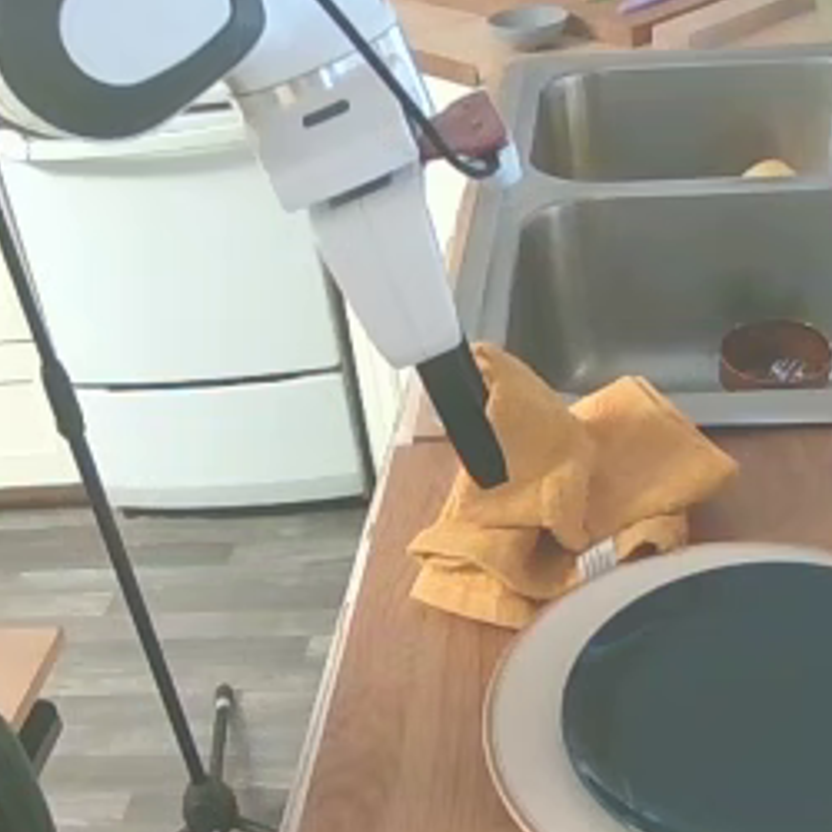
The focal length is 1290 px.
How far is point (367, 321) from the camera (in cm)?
55.9
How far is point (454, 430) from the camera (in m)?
0.64
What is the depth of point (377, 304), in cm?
55.6
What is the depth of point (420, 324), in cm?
56.0
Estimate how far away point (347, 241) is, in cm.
54.8
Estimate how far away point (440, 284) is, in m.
0.56
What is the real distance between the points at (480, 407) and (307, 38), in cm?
19.1
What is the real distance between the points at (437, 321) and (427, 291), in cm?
1.4
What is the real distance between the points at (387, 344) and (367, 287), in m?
0.03
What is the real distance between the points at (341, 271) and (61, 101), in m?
0.13
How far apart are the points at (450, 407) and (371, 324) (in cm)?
8.6
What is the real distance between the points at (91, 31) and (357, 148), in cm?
11.4
